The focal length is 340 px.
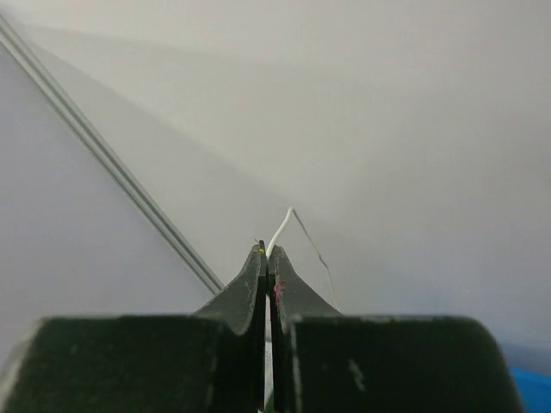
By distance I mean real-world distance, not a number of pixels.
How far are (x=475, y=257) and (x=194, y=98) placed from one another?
0.467m

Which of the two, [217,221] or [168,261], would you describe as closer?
[217,221]

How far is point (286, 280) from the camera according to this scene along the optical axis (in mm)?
103

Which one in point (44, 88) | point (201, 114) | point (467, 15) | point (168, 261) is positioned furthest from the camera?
point (168, 261)

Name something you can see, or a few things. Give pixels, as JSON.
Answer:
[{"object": "thin white wire", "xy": [281, 229]}]

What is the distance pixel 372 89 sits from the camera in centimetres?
38.0

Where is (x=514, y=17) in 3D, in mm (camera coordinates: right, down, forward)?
(203, -160, 282)

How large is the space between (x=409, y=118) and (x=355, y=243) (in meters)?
0.236

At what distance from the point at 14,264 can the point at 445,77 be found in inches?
29.38

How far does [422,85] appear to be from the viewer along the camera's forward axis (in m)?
0.352

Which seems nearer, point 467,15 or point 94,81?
point 467,15

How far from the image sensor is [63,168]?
0.685m

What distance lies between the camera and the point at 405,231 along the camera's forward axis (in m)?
0.482

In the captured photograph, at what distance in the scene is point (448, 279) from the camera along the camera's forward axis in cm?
50.0

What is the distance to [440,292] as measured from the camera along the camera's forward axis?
52.7 cm

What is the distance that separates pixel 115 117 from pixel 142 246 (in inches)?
11.91

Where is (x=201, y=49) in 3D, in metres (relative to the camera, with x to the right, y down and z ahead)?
(-0.100, -0.216, 0.458)

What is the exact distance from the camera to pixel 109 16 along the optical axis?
49.7 centimetres
